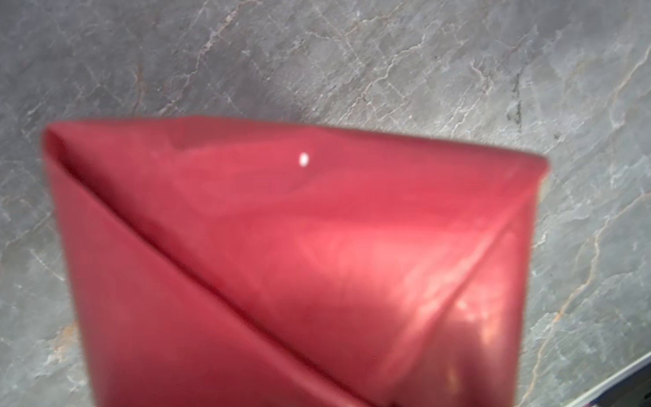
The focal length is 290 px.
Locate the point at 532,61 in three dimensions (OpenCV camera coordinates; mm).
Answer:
(132, -85, 207)

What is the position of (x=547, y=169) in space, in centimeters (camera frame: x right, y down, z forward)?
(15.3, -2.1, 22.0)

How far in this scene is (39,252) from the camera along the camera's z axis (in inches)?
5.68

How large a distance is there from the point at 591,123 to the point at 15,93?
351 mm

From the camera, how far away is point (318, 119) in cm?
17.5

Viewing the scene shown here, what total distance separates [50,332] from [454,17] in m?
0.289

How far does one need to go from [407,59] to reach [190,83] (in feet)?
0.411

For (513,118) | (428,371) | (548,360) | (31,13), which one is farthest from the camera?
(548,360)

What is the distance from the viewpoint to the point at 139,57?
0.145m

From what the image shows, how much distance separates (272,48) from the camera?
0.531 feet

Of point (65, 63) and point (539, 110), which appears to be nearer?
point (65, 63)

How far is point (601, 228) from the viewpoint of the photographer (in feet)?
0.811

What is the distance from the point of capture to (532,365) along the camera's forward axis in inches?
9.94

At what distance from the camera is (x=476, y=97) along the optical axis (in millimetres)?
200

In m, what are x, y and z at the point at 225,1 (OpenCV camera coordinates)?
(-0.052, -0.097, 0.152)

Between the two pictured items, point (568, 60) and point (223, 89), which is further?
point (568, 60)

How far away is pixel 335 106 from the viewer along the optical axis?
17.6cm

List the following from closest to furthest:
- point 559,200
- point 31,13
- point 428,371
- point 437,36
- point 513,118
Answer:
1. point 428,371
2. point 31,13
3. point 437,36
4. point 513,118
5. point 559,200

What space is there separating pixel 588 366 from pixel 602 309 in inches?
1.98

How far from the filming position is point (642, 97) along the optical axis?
236 mm

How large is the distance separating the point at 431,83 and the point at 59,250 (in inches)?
9.11

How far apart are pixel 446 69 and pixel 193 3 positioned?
0.148 meters

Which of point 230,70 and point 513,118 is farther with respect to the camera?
point 513,118
